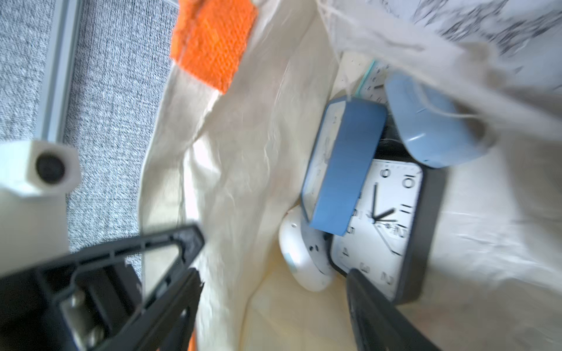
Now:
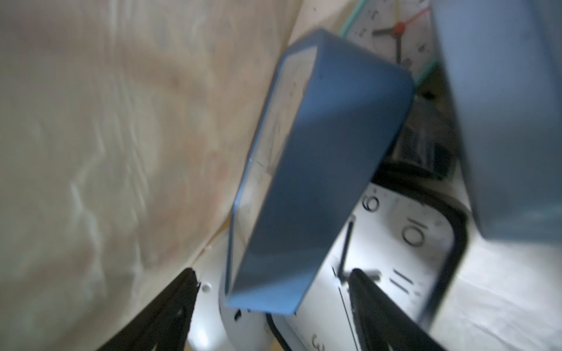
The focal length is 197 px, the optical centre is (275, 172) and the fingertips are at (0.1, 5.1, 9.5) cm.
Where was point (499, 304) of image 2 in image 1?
[471, 219]
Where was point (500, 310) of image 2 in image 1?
[472, 223]
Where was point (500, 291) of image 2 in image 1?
[470, 212]
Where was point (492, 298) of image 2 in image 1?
[467, 218]
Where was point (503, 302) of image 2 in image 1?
[473, 218]
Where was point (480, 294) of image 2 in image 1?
[461, 217]
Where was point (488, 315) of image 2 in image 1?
[466, 228]
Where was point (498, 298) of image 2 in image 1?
[470, 216]
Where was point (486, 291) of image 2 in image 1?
[464, 214]
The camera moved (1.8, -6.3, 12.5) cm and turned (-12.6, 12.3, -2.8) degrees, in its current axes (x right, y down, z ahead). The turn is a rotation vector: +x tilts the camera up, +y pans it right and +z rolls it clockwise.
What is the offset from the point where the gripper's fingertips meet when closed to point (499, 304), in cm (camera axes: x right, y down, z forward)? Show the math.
Match in image 1: (471, 219)
Lens distortion: small
With the camera's turn undone = (471, 219) rotated by (12.6, -12.3, 2.8) degrees = (396, 178)
Disparity in y = 178 - 304 = -126 px
Pixels from centre = 178 - 172 = 6 px
Depth = (focal length × move down - pixels from centre × move ahead) / disparity = (197 × (-6.3) - 6 × 12.5) / (-126) = (-1241.1 - 75) / (-126) = -1316.1 / (-126) = 10.4 cm
Right of the camera ≈ 11.9 cm
Down from the camera ≈ 6.5 cm
From the fingertips = (right, down, depth) - fingertips = (11.9, 6.5, 10.4) - (0.1, 5.1, 9.5) = (11.8, 1.4, 0.9) cm
Is that point where the fingertips would close? no
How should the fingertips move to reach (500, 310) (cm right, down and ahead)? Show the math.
Match in image 1: (472, 223)
Lens distortion: small
With the camera's turn undone = (472, 223) rotated by (12.6, -12.3, 2.8) degrees = (396, 181)
Disparity in y = 181 - 310 = -129 px
Pixels from centre = 181 - 172 = 9 px
Depth = (focal length × move down - pixels from centre × move ahead) / disparity = (197 × (-6.3) - 9 × 12.5) / (-129) = (-1241.1 - 112.5) / (-129) = -1353.6 / (-129) = 10.5 cm
Right of the camera ≈ 12.1 cm
Down from the camera ≈ 6.9 cm
From the fingertips = (right, down, depth) - fingertips = (12.1, 6.9, 10.5) - (0.1, 5.1, 9.5) = (12.0, 1.8, 1.0) cm
Is that point where the fingertips would close? no
